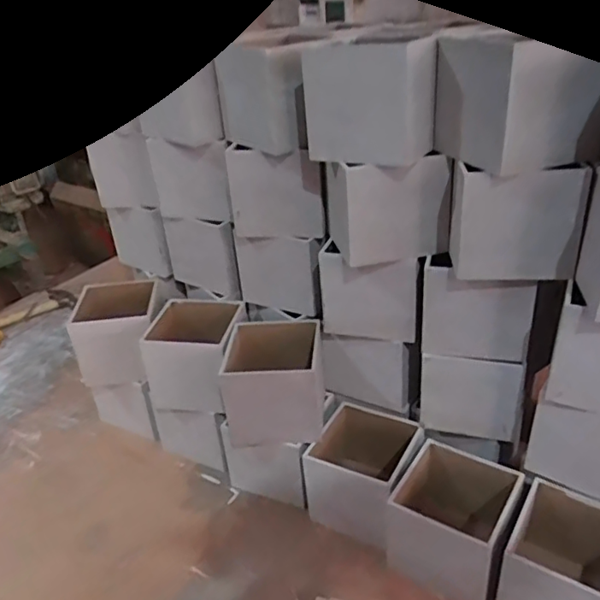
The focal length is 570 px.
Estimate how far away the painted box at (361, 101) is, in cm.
57.9
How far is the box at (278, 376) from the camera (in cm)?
70.8
